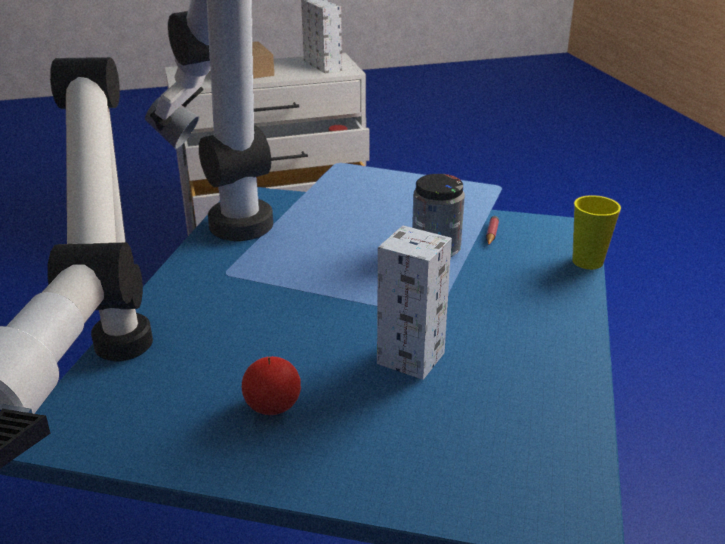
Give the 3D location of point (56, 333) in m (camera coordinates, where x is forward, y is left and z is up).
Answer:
(0.674, 0.268, -0.054)

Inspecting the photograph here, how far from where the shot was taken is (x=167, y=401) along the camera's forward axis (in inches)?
39.93

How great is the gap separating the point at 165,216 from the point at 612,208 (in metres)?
2.17

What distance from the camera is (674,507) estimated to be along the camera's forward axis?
179.5 centimetres

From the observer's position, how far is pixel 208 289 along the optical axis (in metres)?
1.25

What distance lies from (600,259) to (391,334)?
448 mm

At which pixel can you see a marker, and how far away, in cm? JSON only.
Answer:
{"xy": [492, 229], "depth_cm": 138.9}

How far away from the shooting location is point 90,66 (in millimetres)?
950

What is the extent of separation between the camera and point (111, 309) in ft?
3.47

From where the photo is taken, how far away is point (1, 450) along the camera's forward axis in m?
0.57

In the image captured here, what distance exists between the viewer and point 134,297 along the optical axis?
41.36 inches

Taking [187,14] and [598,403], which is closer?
[598,403]

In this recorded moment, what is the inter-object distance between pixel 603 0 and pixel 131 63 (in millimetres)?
2813

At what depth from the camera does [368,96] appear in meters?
4.35

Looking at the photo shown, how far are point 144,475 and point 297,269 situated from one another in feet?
1.61

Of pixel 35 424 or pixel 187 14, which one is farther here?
pixel 187 14

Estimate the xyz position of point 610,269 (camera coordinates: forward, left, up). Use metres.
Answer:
(2.718, -0.874, 0.009)

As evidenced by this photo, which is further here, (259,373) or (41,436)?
(259,373)

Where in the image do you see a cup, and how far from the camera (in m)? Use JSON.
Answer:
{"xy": [593, 230], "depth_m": 1.253}
